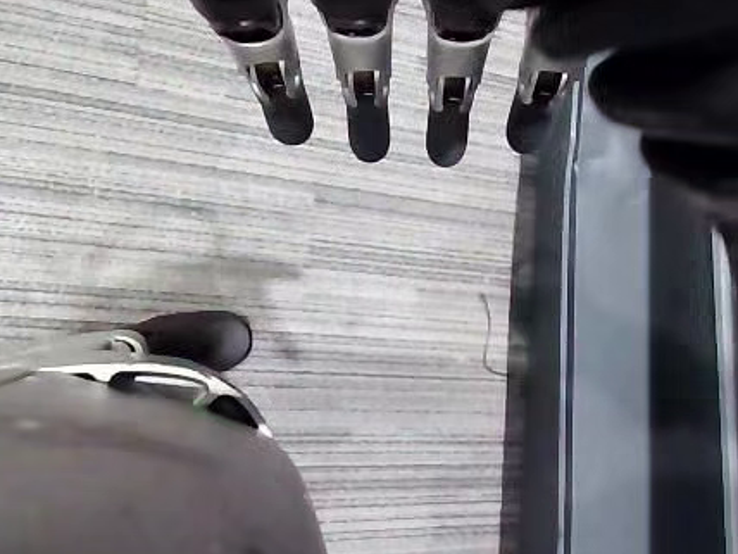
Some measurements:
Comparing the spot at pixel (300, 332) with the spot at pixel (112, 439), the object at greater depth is the spot at pixel (300, 332).
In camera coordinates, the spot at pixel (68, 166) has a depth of 0.556 m.
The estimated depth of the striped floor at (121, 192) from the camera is 0.564 m.
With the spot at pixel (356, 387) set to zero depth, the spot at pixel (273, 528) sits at -0.449 m.
